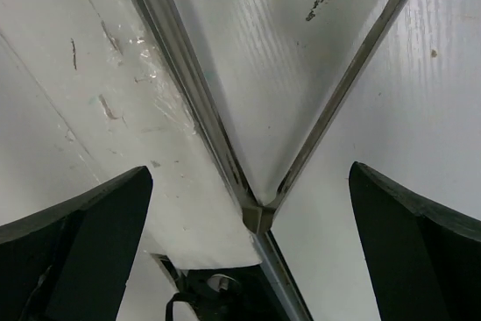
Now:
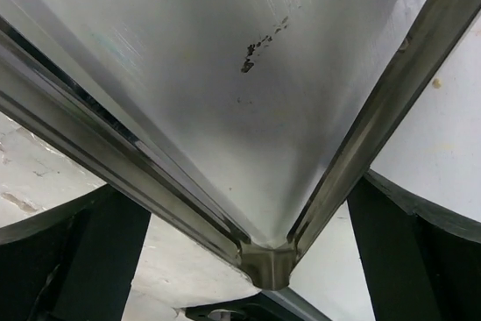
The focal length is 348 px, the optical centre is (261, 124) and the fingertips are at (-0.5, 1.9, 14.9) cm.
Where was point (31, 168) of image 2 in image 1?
[133, 74]
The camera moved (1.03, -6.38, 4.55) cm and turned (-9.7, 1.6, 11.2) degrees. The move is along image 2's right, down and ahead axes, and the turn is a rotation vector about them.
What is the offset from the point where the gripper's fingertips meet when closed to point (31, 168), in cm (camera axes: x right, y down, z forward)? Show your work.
In image 1: (133, 74)
Lens distortion: small
With the camera's turn undone = (133, 74) rotated by (9.7, -1.6, -11.2) degrees = (104, 40)
Parallax in y = 40 - 168 = -128 px
Pixels from centre = 40 - 124 = -84 px
Depth = (focal length * move down - pixels from centre * move ahead) / parallax = (348 * (-6.38) - (-84) * 4.55) / (-128) = (-2220.24 - (-382.2)) / (-128) = -1838.04 / (-128) = 14.4 cm
Right of the camera: about -9.7 cm
Down from the camera: about 1.9 cm
From the fingertips = (right, down, depth) - fingertips = (-9.7, 1.9, 14.4) - (-0.5, 1.9, 14.9) = (-9.2, 0.0, -0.5) cm
Between the fingers? no
